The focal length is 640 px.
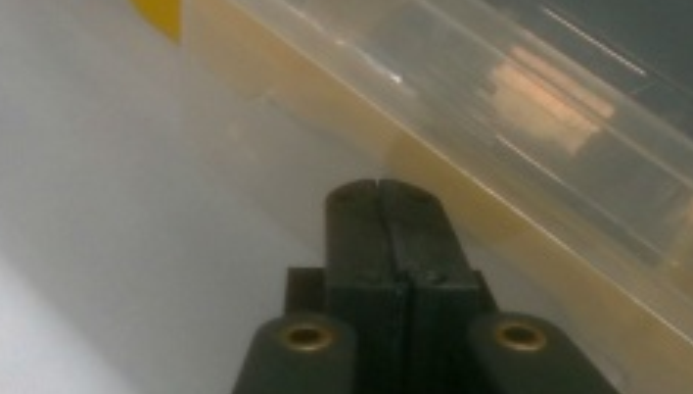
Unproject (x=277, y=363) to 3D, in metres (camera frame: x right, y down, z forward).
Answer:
(-0.007, 0.016, 0.063)

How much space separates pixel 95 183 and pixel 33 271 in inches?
1.15

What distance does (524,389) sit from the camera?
0.06 m

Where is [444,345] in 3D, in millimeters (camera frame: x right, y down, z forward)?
(12, 18, 78)

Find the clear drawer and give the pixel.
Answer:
[521,101]

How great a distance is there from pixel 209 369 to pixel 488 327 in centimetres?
9.6

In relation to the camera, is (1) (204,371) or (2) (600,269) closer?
(2) (600,269)

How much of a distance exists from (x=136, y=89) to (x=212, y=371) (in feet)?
0.30

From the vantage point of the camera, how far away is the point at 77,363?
0.474ft

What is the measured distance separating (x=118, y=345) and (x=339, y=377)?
10.2 centimetres

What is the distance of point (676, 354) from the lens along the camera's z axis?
8.5 cm

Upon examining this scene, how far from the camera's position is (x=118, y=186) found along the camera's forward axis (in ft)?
0.56

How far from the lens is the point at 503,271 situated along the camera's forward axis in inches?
4.12

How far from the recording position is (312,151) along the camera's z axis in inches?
5.02

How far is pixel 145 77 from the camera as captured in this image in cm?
19.4

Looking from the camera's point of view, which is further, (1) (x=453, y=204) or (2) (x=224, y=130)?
(2) (x=224, y=130)

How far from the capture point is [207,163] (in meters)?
0.18

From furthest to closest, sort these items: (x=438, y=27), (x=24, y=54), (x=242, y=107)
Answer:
(x=24, y=54) > (x=242, y=107) > (x=438, y=27)
